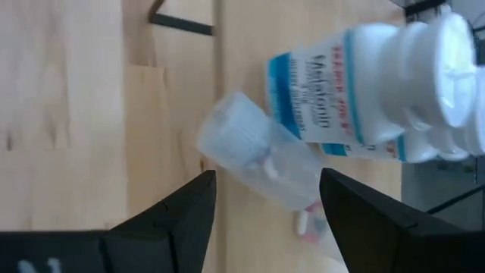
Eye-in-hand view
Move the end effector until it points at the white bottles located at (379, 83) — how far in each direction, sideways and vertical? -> 3.8 cm right / 4.3 cm up
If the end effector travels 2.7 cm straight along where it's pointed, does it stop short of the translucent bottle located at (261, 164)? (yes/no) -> no
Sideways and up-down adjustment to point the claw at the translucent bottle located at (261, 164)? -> 0.3 cm left / 0.2 cm up
